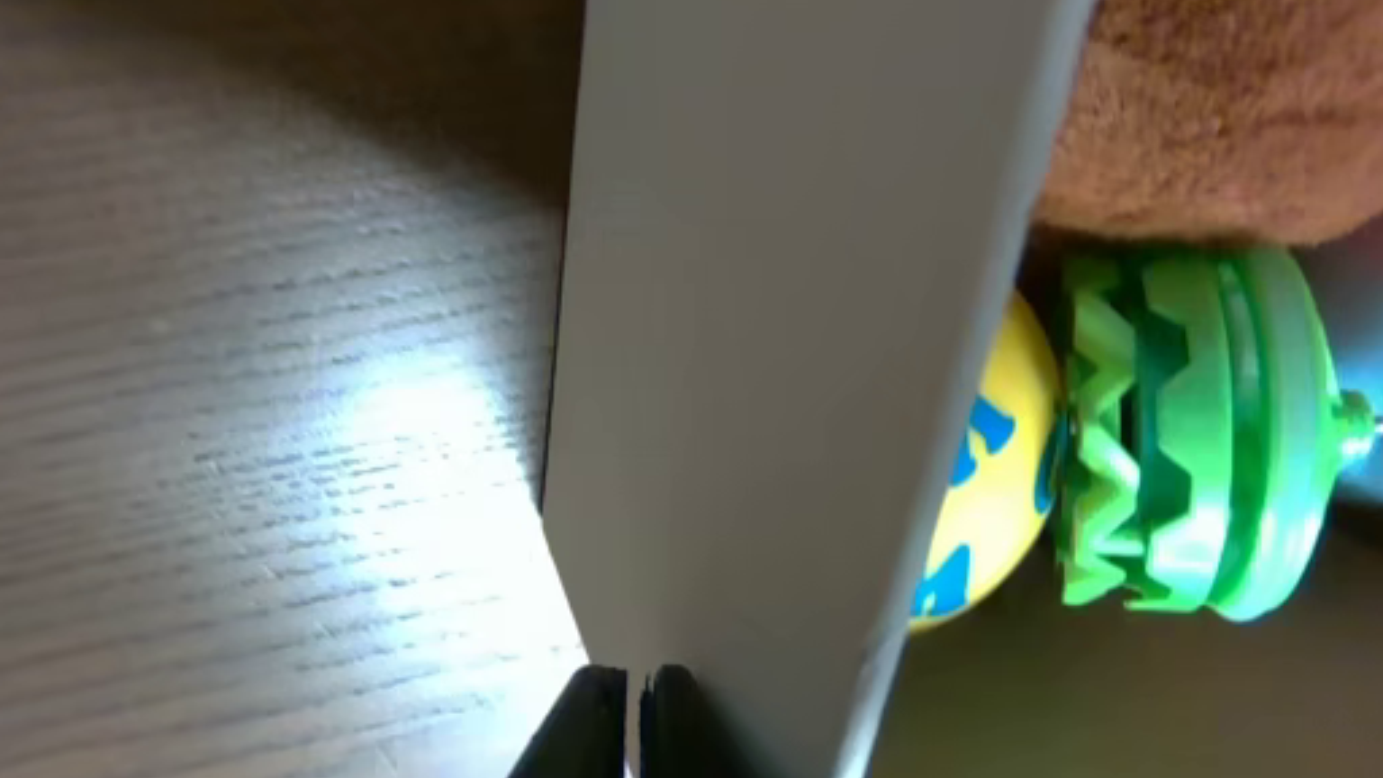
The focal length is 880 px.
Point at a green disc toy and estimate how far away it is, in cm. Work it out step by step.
Pixel: (1216, 425)
Endpoints: (1211, 605), (1222, 252)
Apparent size = √((1222 - 1211)² + (605 - 252)²) = 353 px
Real size ≈ 5.5 cm
Distance = focal length · real size / apparent size = 880 · 5.5 / 353 = 13.7 cm
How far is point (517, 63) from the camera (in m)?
0.136
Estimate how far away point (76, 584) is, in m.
0.153
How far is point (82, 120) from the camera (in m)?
0.122
